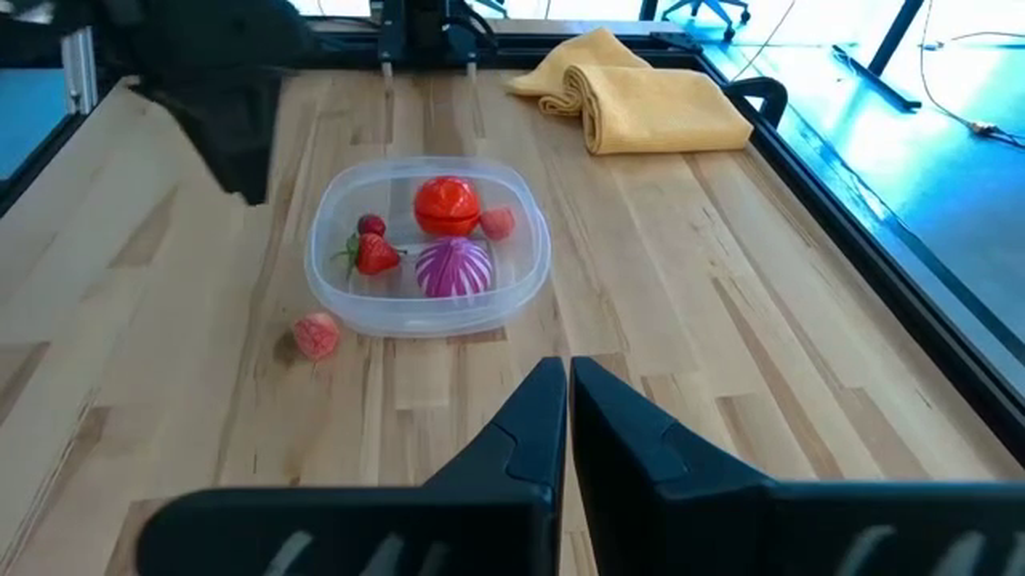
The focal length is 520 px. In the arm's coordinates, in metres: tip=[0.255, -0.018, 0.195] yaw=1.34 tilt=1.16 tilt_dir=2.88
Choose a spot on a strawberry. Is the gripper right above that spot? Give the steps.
Strawberry: pixel (497, 218)
Where the gripper would land: below the image
Offset right in the image ≈ -0.020 m
Offset up in the image ≈ 0.301 m
Image right, in the arm's axes = (cos(yaw), sin(yaw)) = (cos(1.34), sin(1.34)) = (0.229, 0.973)
Image up, in the arm's axes = (-sin(yaw), cos(yaw)) = (-0.973, 0.229)
Move = offset right × image right + offset up × image up = -0.020 × (0.229, 0.973) + 0.301 × (-0.973, 0.229) = (-0.297, 0.049) m
Goal = tip + move = (0.255, -0.018) + (-0.297, 0.049) = (-0.042, 0.031) m
Distance to move = √((-0.297)² + 0.049²) = 0.301 m
Lined up (within 0.02 m)? 0.301 ≥ 0.02, so no
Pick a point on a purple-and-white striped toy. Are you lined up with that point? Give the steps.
Purple-and-white striped toy: pixel (454, 263)
Where the gripper would land: below the image
Offset right in the image ≈ -0.050 m
Offset up in the image ≈ 0.226 m
Image right, in the arm's axes = (cos(yaw), sin(yaw)) = (cos(1.34), sin(1.34)) = (0.229, 0.973)
Image up, in the arm's axes = (-sin(yaw), cos(yaw)) = (-0.973, 0.229)
Move = offset right × image right + offset up × image up = -0.050 × (0.229, 0.973) + 0.226 × (-0.973, 0.229) = (-0.231, 0.003) m
Goal = tip + move = (0.255, -0.018) + (-0.231, 0.003) = (0.024, -0.015) m
Distance to move = √((-0.231)² + 0.003²) = 0.231 m
Lined up (within 0.02 m)? 0.231 ≥ 0.02, so no
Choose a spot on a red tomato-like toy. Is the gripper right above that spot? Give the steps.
Red tomato-like toy: pixel (446, 205)
Where the gripper would land: below the image
Offset right in the image ≈ -0.062 m
Offset up in the image ≈ 0.279 m
Image right, in the arm's axes = (cos(yaw), sin(yaw)) = (cos(1.34), sin(1.34)) = (0.229, 0.973)
Image up, in the arm's axes = (-sin(yaw), cos(yaw)) = (-0.973, 0.229)
Move = offset right × image right + offset up × image up = -0.062 × (0.229, 0.973) + 0.279 × (-0.973, 0.229) = (-0.286, 0.004) m
Goal = tip + move = (0.255, -0.018) + (-0.286, 0.004) = (-0.031, -0.014) m
Distance to move = √((-0.286)² + 0.004²) = 0.286 m
Lined up (within 0.02 m)? 0.286 ≥ 0.02, so no
